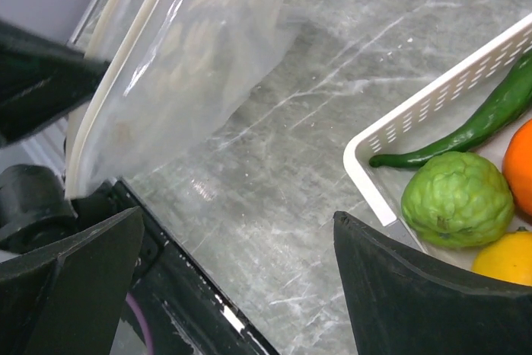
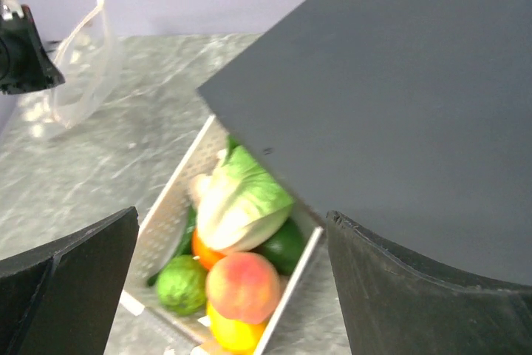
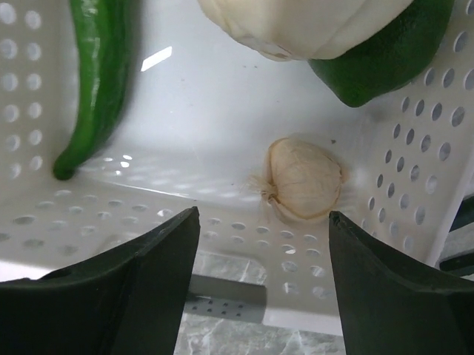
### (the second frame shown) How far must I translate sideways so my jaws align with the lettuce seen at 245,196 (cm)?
Roughly 0.8 cm right for the lettuce seen at 245,196.

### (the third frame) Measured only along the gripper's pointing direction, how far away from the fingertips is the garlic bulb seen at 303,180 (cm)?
4.5 cm forward.

